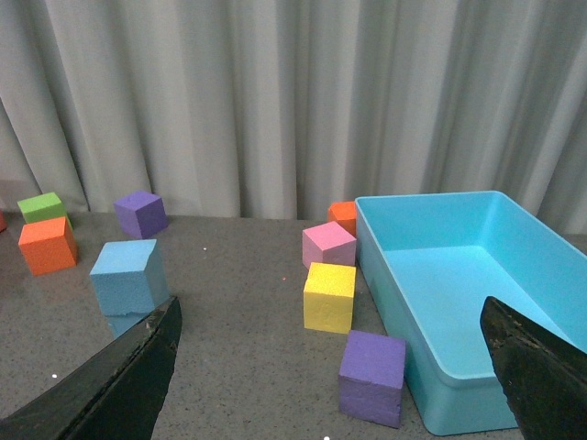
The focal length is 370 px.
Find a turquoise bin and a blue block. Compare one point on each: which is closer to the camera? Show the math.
Turquoise bin: pixel (437, 252), depth ≈ 60.3 cm
Blue block: pixel (127, 275), depth ≈ 38.3 cm
Depths: 38.3 < 60.3
Closer: blue block
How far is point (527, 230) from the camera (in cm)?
51.0
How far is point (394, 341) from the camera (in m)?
0.37
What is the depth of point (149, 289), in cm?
39.8
